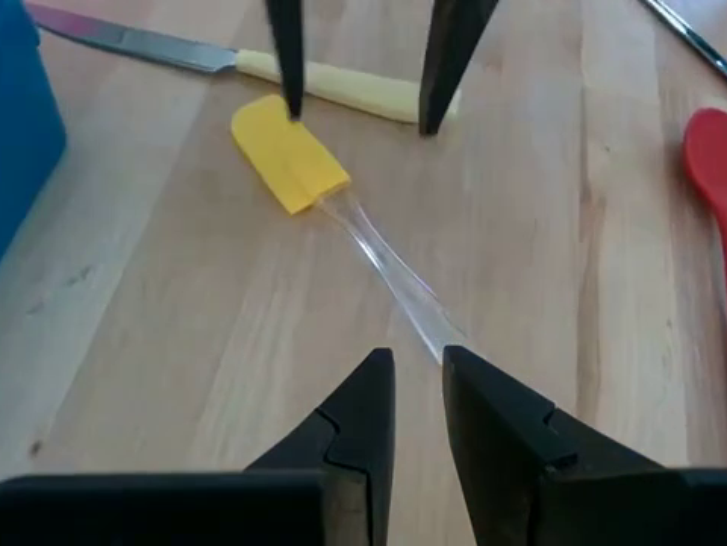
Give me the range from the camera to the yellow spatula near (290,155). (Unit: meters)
Close to 0.219m.

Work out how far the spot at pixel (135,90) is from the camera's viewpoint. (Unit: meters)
Close to 0.231m.

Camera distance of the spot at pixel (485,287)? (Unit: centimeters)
It's roughly 21.0cm from the lens.

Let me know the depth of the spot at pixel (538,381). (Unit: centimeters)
Depth: 19.5cm.

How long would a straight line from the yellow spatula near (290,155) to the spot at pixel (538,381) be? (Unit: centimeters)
Estimated: 14.2cm.

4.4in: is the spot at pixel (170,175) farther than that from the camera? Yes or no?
yes

